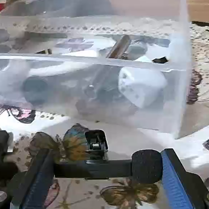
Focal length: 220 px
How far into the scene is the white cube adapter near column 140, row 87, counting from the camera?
162 mm
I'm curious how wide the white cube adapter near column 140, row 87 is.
33 mm
